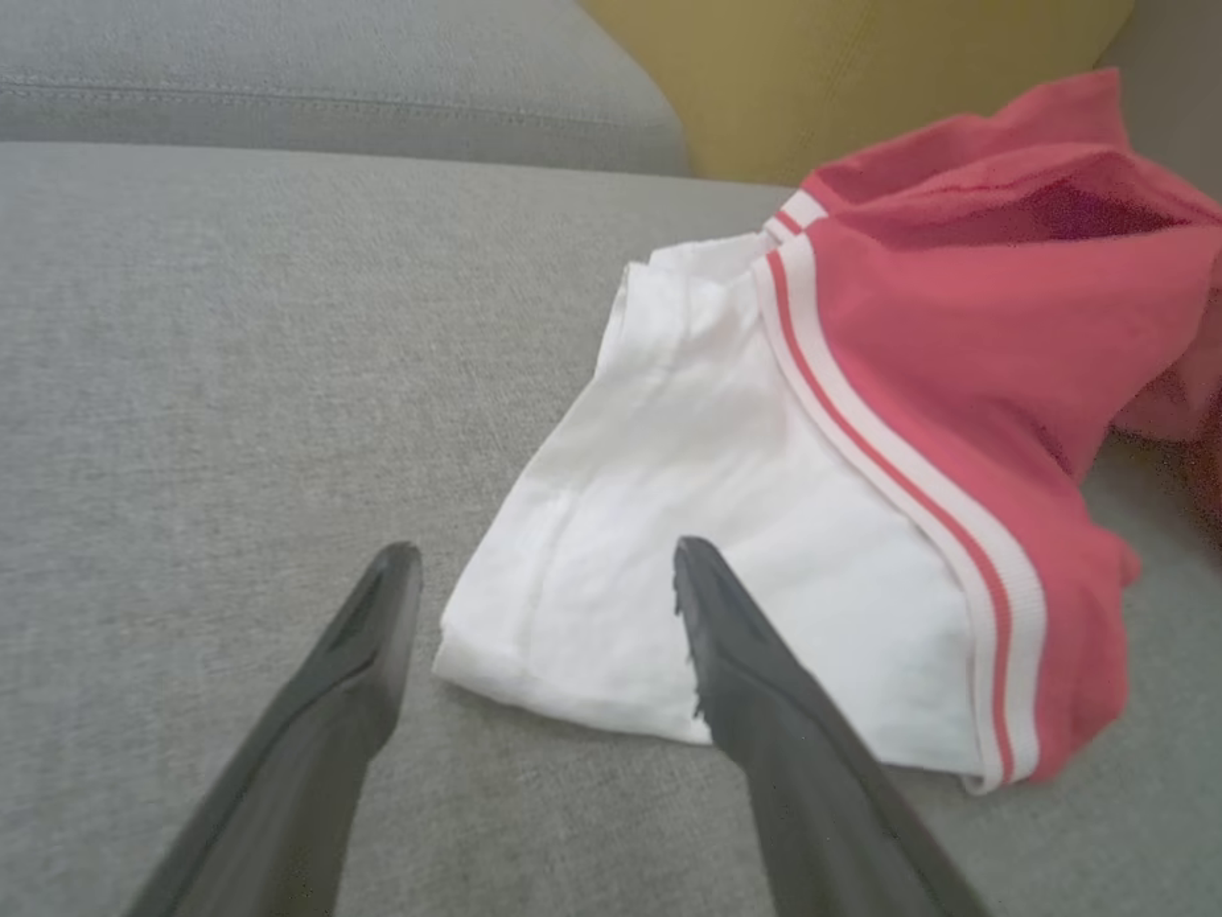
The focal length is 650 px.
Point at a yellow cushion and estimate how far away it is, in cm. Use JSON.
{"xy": [791, 77], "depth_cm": 49.1}
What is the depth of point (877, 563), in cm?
14.9
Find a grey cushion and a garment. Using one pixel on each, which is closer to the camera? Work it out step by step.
Grey cushion: pixel (474, 81), depth ≈ 43.4 cm
Garment: pixel (1009, 299), depth ≈ 15.7 cm
Depths: 15.7 < 43.4
Closer to the camera: garment
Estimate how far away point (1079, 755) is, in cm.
15.1
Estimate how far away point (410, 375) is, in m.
0.17
